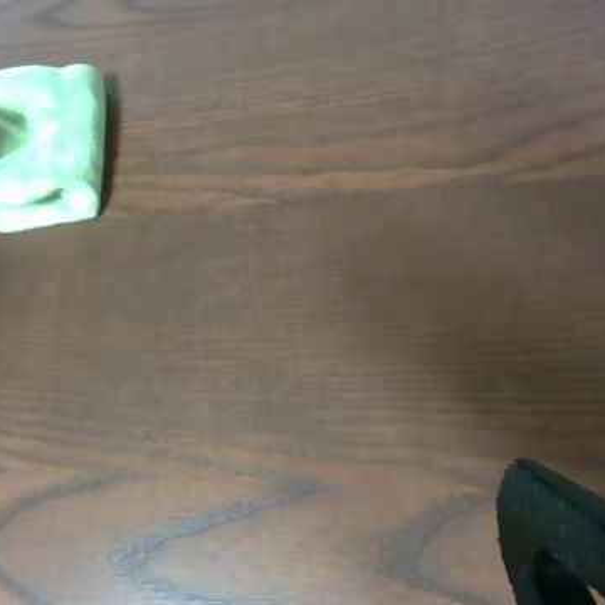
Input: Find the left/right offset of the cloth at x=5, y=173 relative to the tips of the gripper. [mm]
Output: Left: 159 millimeters.
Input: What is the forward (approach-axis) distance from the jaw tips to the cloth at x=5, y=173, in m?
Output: 0.309 meters.
